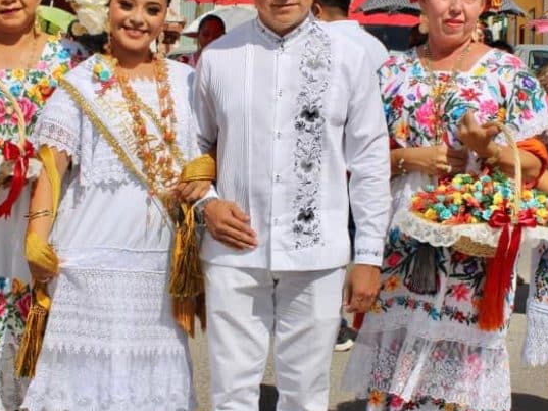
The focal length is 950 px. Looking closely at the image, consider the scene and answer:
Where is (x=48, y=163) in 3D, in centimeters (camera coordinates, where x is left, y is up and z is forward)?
(83, 15, 347)

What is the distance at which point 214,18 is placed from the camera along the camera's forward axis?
8.29 m

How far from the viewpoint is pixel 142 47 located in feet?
11.6

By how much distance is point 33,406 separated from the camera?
3.52 metres

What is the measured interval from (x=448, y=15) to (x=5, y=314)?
2.11 m

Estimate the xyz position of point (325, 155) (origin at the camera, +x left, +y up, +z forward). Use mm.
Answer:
(-179, 176, 3322)

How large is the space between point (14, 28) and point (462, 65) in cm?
177

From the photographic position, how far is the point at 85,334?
138 inches

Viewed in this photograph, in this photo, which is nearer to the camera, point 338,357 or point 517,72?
point 517,72

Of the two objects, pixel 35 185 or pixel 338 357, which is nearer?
pixel 35 185

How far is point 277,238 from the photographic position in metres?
3.28

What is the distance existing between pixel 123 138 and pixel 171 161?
198 mm

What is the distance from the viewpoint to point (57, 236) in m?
3.59

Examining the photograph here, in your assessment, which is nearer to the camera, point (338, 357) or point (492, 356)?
point (492, 356)

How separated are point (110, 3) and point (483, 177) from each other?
152cm

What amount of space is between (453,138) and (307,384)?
1069 mm

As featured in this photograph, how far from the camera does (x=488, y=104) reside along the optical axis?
3.55 metres

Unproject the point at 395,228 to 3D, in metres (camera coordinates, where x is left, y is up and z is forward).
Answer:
(-0.47, -0.09, 3.70)

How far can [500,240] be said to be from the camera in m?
3.27

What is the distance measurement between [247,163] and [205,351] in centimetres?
274

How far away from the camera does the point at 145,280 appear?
3.53 m
